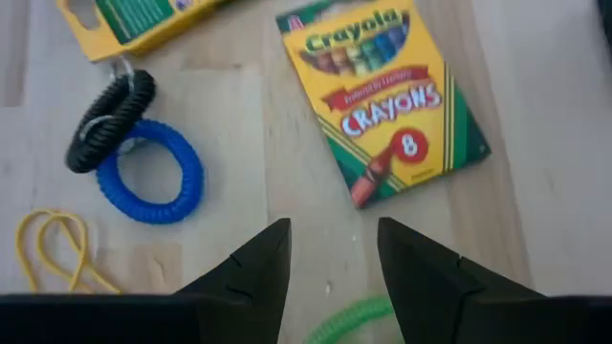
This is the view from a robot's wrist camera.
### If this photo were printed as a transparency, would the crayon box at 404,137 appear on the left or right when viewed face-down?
left

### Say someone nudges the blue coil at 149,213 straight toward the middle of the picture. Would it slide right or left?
right

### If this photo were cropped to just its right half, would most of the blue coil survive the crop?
no

